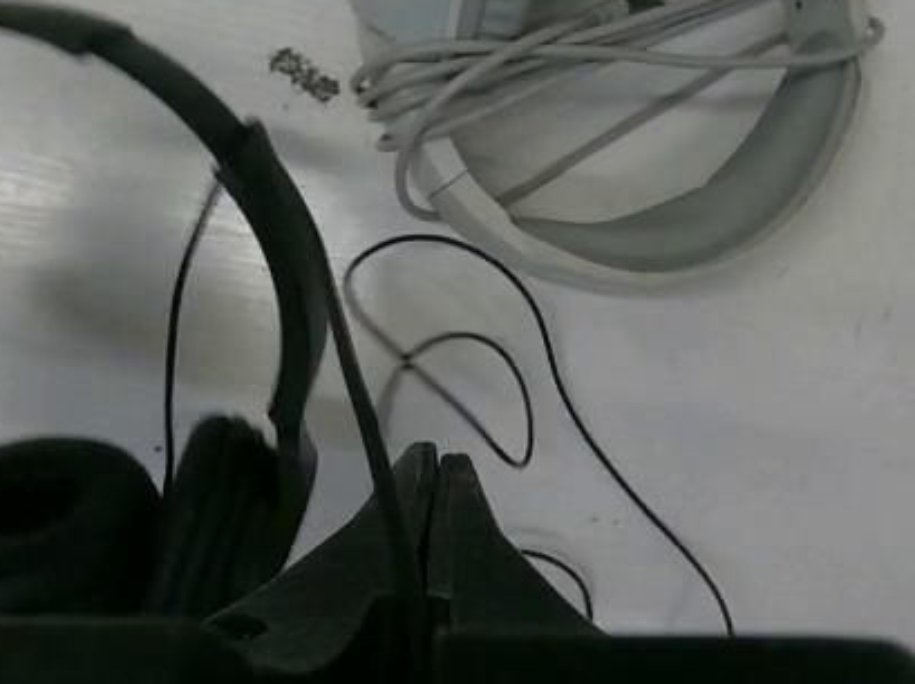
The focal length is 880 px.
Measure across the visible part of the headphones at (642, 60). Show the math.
Actual size ~ 16.8 cm
Edges: (368, 60), (857, 60)
Apparent size = 857 - 368 = 489 px
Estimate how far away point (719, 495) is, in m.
0.361
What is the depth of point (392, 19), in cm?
27.1
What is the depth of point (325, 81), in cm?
34.0
